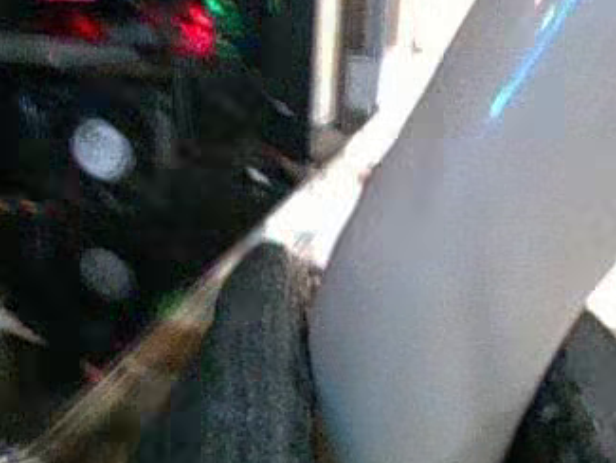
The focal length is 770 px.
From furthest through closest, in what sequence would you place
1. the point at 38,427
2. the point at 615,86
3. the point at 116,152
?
the point at 116,152
the point at 38,427
the point at 615,86

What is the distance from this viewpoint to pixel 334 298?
0.232ft

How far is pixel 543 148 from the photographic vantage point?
6.2 centimetres

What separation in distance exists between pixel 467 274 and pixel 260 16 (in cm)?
83.0

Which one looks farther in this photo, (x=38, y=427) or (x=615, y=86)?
(x=38, y=427)

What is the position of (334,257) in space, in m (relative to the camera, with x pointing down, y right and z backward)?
(0.002, 0.002, -0.072)

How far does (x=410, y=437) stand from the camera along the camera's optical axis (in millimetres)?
67

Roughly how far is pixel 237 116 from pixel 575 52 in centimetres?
82.3

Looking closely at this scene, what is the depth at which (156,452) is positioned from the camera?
0.063 metres

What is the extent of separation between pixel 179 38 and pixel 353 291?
0.853 metres

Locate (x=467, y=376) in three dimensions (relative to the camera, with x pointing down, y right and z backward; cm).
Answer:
(1.2, 1.4, -6.5)

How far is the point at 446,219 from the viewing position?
0.064 m

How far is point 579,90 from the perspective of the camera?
0.061m

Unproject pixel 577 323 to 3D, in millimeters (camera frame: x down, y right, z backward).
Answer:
(9, 26, -74)

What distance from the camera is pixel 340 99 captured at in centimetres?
112.6

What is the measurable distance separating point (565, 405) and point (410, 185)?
0.077ft

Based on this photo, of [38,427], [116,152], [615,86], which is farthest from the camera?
[116,152]

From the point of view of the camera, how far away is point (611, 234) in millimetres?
64

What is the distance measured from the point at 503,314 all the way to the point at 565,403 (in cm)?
1.0

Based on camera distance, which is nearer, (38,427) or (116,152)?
(38,427)

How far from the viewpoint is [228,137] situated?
34.84 inches

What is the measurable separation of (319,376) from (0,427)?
33.2 cm
